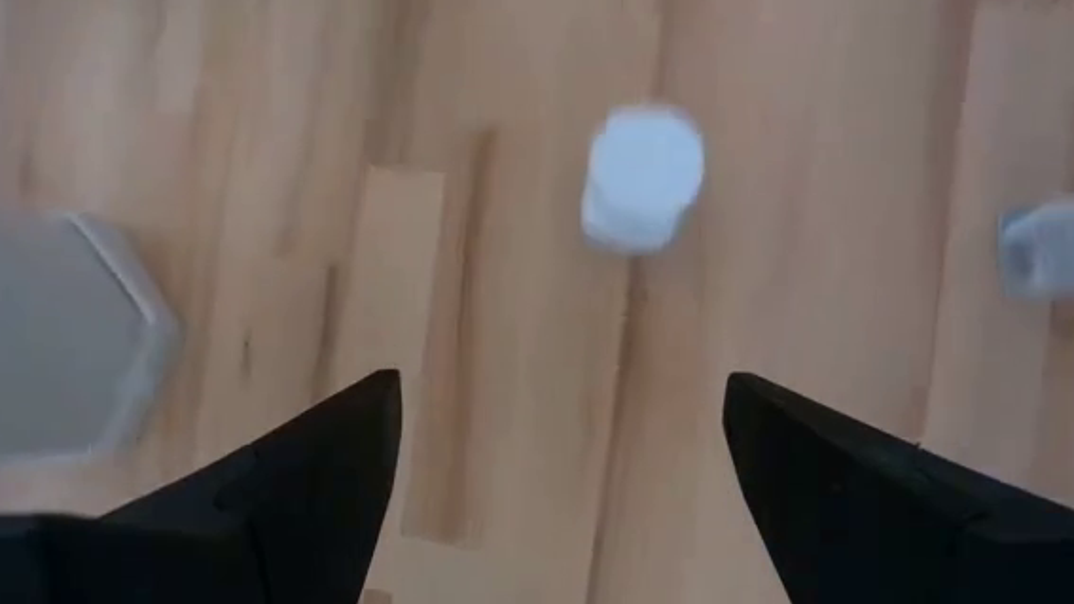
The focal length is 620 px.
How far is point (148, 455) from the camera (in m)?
0.31
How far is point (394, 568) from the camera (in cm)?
29.7
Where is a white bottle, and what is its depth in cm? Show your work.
Position in the image: (648, 144)
Edge pixels: (589, 170), (697, 189)
Span in the image = √((697 - 589)² + (189 - 170)²) = 110 px
Actual span ≈ 3.7 cm
Distance = focal length · actual span / span in the image = 620 · 3.7 / 110 = 20.9 cm
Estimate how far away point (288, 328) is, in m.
0.31
